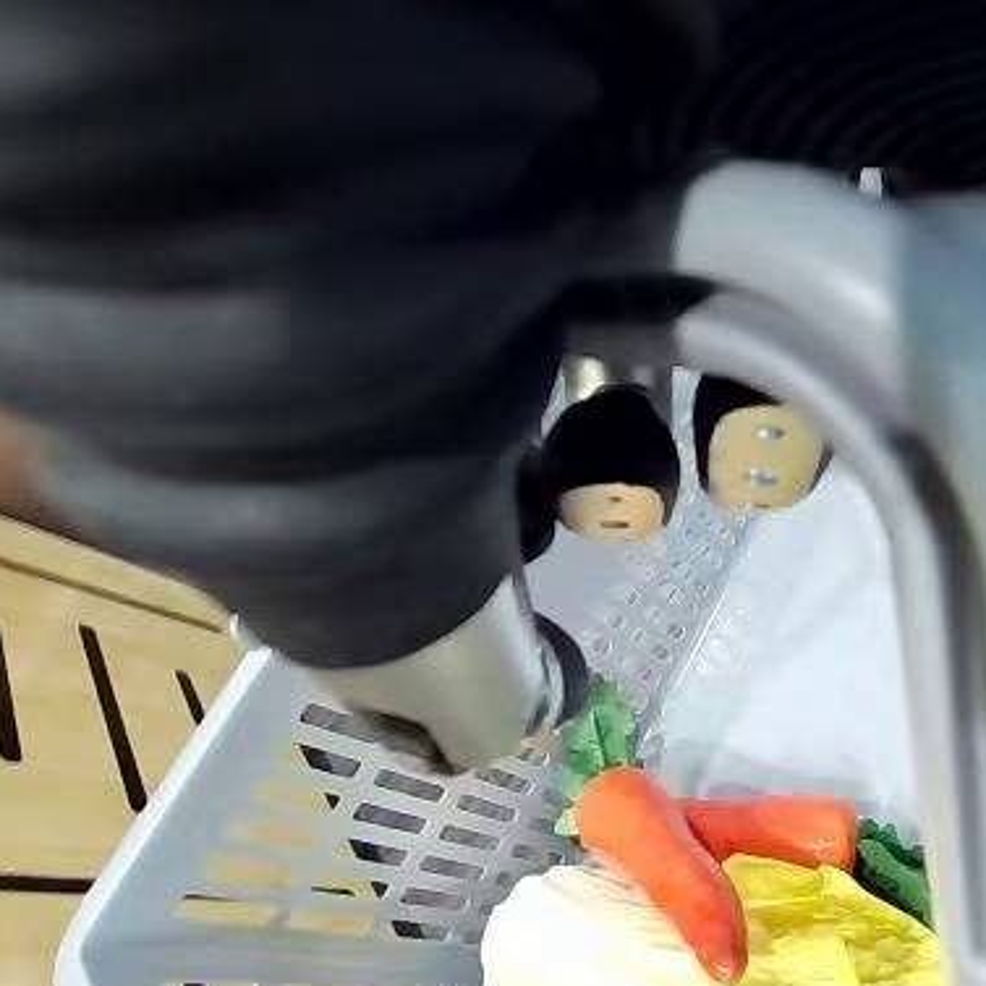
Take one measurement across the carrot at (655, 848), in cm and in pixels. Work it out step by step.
Real size ≈ 8.8 cm
Opposite edges: (591, 781), (746, 944)
Size in pixels = sqrt((746 - 591)^2 + (944 - 781)^2) = 225 px
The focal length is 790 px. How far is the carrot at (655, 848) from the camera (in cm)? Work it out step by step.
Distance from the camera = focal length * real size / size in pixels = 790 * 8.8 / 225 = 30.9 cm
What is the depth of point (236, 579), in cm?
6.5
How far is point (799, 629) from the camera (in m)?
0.408
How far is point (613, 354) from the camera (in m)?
0.070
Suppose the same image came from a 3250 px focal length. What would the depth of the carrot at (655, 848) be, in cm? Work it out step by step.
Distance from the camera = focal length * real size / size in pixels = 3250 * 8.8 / 225 = 127.1 cm
